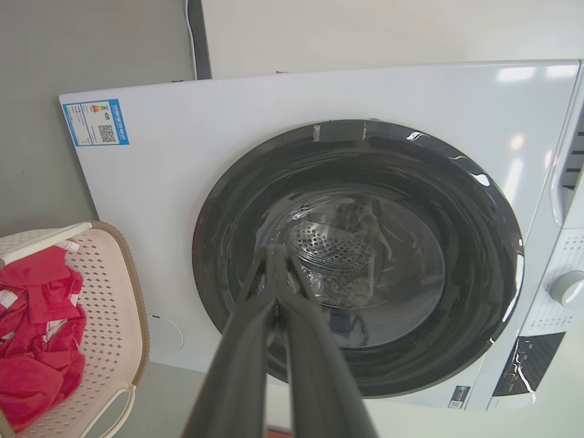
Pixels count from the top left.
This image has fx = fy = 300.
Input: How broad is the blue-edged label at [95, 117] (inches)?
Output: about 2.8 inches
